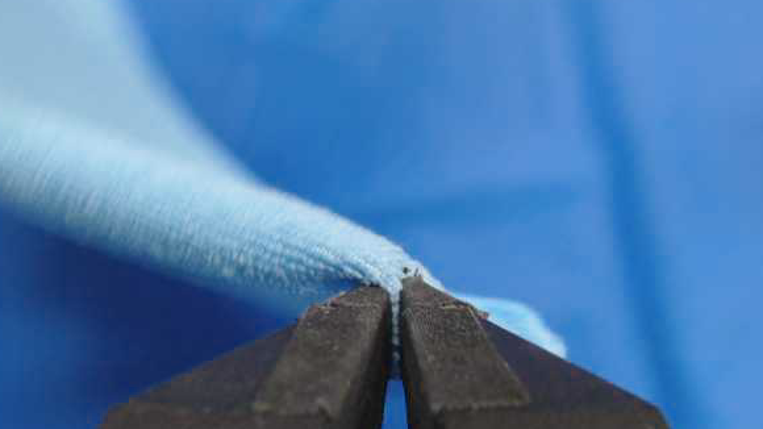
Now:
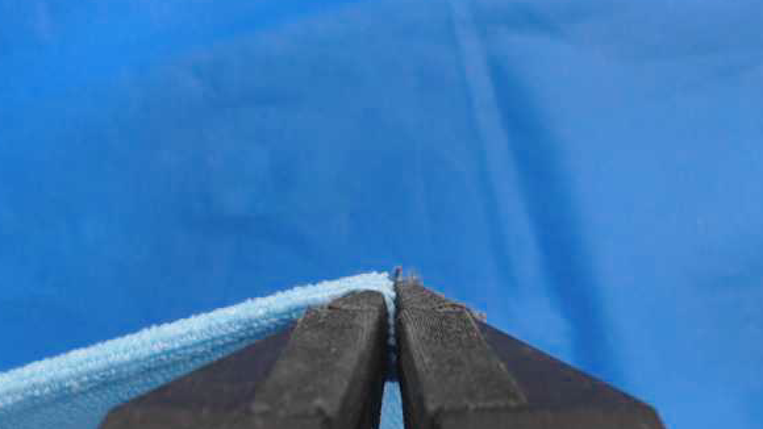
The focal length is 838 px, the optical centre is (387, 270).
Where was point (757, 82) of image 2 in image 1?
out of view
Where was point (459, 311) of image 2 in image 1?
on the gripper
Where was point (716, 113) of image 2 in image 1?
out of view
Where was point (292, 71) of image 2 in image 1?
out of view
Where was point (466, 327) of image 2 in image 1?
on the gripper
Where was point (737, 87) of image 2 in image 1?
out of view
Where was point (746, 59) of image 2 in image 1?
out of view
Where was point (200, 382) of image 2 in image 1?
on the gripper
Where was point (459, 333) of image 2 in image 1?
on the gripper
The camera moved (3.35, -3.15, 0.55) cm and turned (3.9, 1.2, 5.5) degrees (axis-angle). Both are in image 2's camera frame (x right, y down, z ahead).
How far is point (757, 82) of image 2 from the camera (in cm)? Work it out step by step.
Match in image 1: out of view, so can't triangulate
Depth by eye ≈ 34.9 cm
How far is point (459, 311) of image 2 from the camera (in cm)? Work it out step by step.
Match in image 1: it moves with the camera, so can't triangulate
Depth by eye ≈ 13.7 cm
